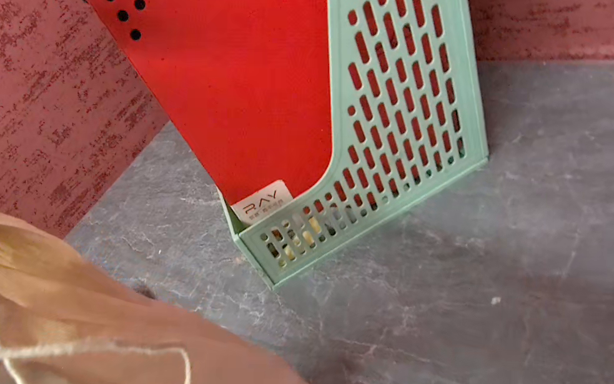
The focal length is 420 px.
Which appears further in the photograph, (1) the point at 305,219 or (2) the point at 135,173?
(2) the point at 135,173

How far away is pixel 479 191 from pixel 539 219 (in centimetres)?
5.9

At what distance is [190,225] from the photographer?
0.586m

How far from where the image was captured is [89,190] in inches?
30.57

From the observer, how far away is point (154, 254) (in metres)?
0.575

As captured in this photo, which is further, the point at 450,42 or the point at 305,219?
the point at 305,219

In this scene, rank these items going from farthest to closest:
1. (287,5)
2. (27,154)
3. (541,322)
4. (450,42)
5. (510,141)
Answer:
(27,154) > (510,141) > (450,42) > (541,322) > (287,5)

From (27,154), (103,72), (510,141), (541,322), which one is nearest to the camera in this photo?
(541,322)

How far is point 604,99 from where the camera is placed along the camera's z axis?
0.462 m

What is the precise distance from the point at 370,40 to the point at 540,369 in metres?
0.258

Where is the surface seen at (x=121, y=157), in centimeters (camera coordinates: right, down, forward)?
(-38.4, -6.6, 81.7)

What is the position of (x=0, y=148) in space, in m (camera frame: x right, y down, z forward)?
(-0.524, -0.070, 0.648)

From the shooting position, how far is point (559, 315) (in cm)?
34.9

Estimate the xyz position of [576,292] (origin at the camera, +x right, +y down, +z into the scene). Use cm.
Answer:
(20.1, 7.3, 35.6)

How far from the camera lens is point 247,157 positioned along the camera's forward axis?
392 millimetres

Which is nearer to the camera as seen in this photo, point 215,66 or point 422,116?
point 215,66

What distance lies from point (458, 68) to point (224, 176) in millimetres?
221

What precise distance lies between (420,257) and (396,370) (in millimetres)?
105

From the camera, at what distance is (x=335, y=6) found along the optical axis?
12.56 inches

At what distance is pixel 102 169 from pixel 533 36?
721mm

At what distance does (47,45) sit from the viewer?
68.0 cm

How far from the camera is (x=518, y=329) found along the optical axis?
35.2cm

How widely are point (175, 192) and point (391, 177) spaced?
0.366 metres
